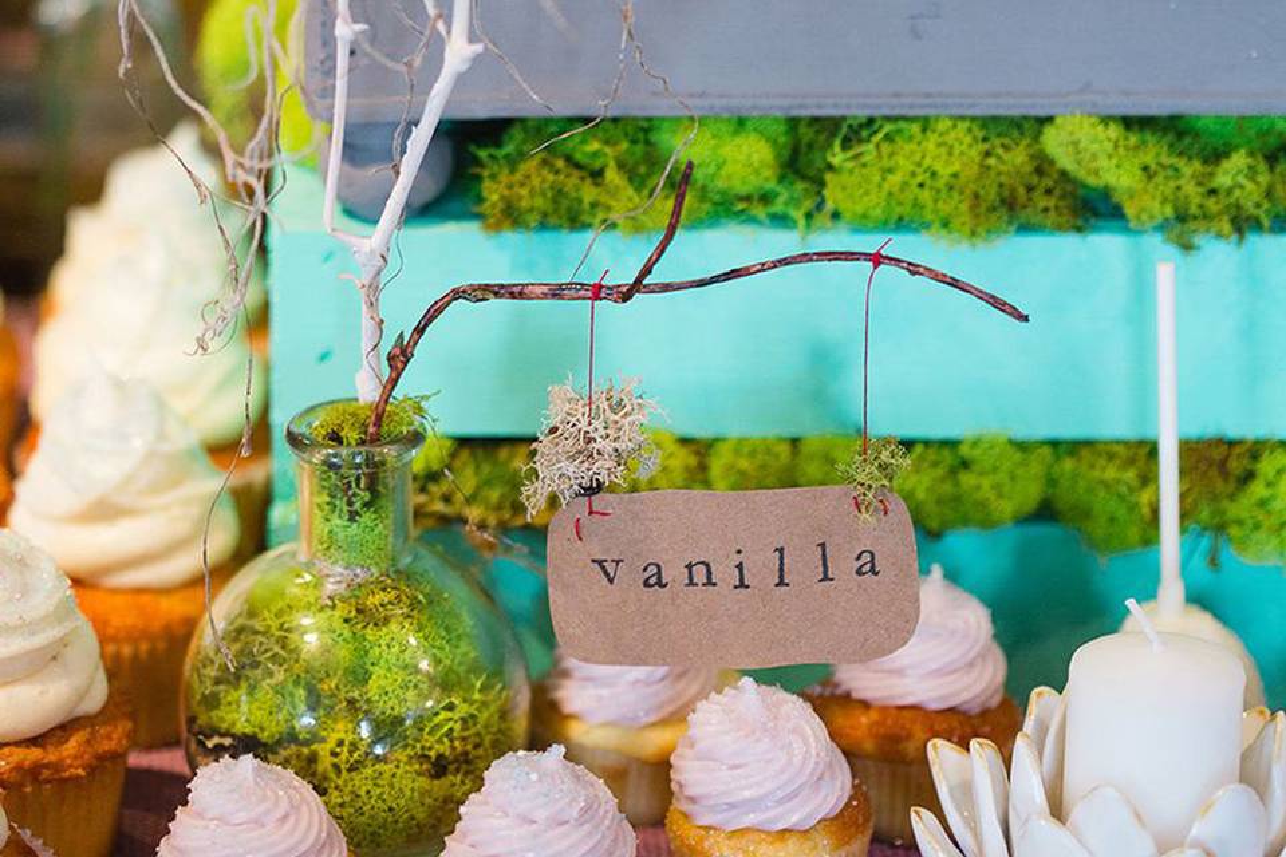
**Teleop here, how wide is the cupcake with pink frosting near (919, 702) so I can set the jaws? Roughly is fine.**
5 centimetres.

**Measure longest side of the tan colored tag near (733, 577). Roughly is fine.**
10 centimetres.

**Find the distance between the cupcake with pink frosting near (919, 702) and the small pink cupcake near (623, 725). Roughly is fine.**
9 centimetres.

